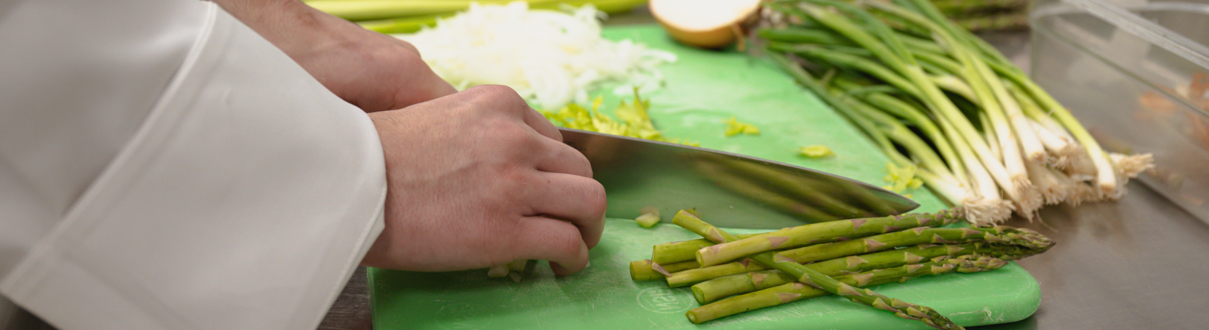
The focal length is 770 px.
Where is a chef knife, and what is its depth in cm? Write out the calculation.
Position in the image: (723, 184)
Endpoints: (563, 140), (917, 205)
Size in pixels = √((917 − 563)² + (205 − 140)²) = 360 px
True size ≈ 18.2 cm
Distance = focal length × true size / size in pixels = 770 × 18.2 / 360 = 38.9 cm
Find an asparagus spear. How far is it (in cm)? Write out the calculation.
Position in the image: (859, 264)
Endpoints: (673, 274), (1047, 238)
Size in pixels = √((1047 − 673)² + (274 − 238)²) = 376 px
True size ≈ 16.9 cm
Distance = focal length × true size / size in pixels = 770 × 16.9 / 376 = 34.6 cm
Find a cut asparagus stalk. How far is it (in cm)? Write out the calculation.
Position in the image: (883, 244)
Endpoints: (669, 281), (1046, 237)
Size in pixels = √((1046 − 669)² + (281 − 237)²) = 380 px
True size ≈ 17.8 cm
Distance = focal length × true size / size in pixels = 770 × 17.8 / 380 = 36.1 cm
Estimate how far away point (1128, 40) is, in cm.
47.6
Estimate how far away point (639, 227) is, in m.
0.40
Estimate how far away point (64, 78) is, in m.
0.22
